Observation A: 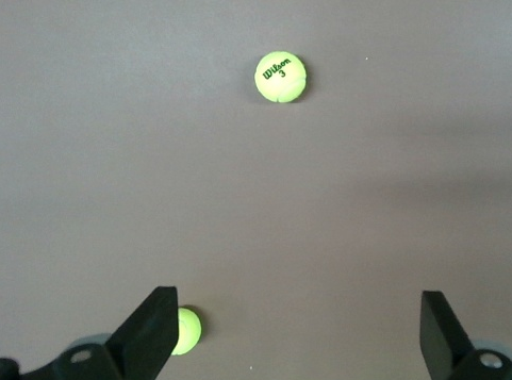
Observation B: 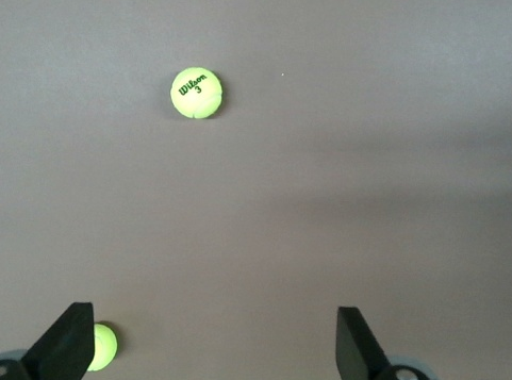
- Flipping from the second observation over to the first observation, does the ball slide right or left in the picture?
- right
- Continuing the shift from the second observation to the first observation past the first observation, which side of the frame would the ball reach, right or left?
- right
